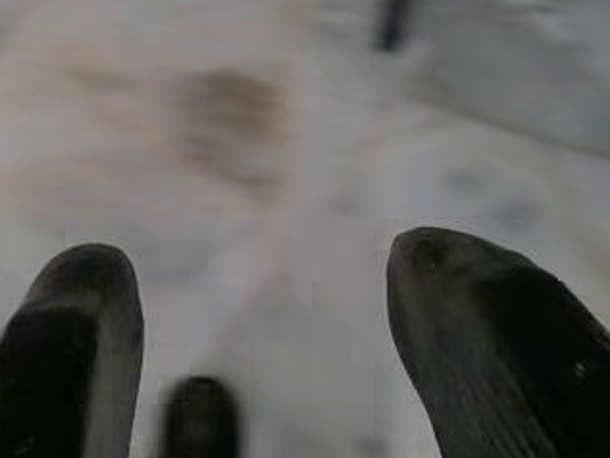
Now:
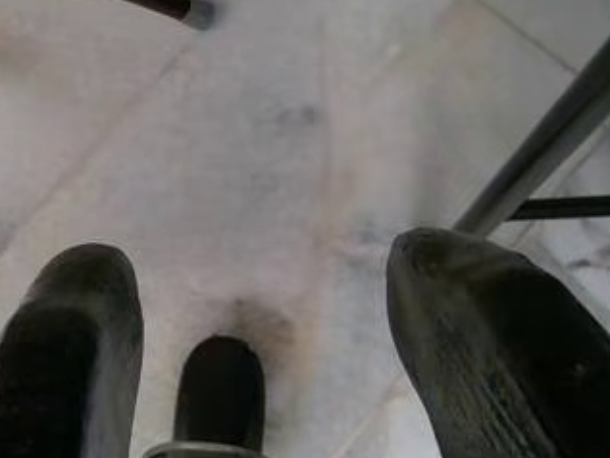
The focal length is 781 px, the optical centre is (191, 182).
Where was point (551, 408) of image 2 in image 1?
on the gripper
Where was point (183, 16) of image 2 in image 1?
out of view
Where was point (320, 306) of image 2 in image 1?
[294, 73]
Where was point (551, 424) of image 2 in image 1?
on the gripper
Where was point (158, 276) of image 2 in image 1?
[140, 60]
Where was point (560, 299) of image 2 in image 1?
on the gripper
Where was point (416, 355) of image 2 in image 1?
on the gripper
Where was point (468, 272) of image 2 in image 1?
on the gripper
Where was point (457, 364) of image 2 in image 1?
on the gripper
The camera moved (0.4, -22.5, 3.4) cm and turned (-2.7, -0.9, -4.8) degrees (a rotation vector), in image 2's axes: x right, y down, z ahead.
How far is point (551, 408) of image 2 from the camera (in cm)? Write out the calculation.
Same point in image 1: it moves with the camera, so can't triangulate
Depth by eye ~ 6.2 cm
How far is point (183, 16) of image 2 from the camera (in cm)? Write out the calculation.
Same point in image 1: out of view, so can't triangulate
Depth by eye ~ 65.9 cm
